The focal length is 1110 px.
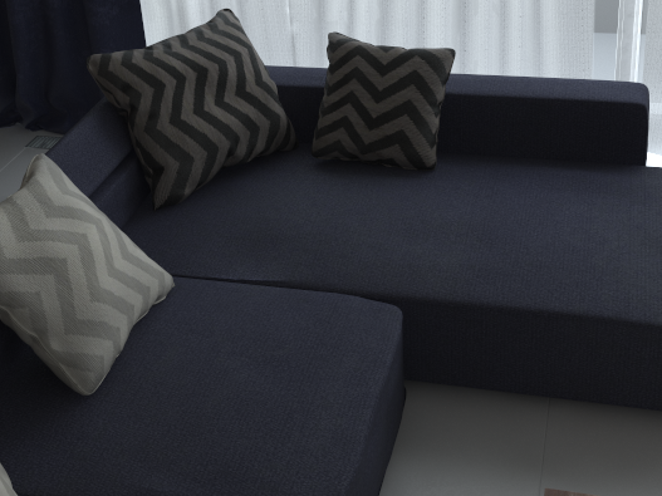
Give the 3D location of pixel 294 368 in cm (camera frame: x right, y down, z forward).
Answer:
(-9, 28, 261)

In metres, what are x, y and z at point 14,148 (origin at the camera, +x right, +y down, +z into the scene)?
(-1.29, -0.40, 4.44)

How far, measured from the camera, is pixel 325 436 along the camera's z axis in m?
2.42

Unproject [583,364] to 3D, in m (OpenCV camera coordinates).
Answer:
(0.63, 0.29, 2.84)

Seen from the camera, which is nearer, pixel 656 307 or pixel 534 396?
pixel 656 307

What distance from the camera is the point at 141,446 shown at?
2.40 meters

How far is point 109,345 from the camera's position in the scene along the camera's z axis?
258cm

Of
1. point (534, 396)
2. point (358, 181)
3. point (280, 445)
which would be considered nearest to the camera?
point (280, 445)

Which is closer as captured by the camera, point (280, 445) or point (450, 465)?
point (280, 445)

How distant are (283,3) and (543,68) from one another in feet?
3.26

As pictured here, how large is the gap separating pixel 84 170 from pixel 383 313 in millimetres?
940

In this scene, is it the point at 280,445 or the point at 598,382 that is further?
the point at 598,382

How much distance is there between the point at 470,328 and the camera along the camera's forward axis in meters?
2.86

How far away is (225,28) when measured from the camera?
11.3 feet

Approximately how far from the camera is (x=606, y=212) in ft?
10.3

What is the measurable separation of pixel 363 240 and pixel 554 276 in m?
0.52

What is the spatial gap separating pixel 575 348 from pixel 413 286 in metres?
0.43

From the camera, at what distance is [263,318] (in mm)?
2783

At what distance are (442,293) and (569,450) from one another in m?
0.48

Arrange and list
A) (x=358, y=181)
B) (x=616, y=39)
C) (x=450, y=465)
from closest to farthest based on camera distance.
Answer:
(x=450, y=465)
(x=358, y=181)
(x=616, y=39)

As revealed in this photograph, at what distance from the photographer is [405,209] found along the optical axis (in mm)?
3167

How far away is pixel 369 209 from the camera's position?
125 inches

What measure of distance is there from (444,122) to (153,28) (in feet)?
4.69
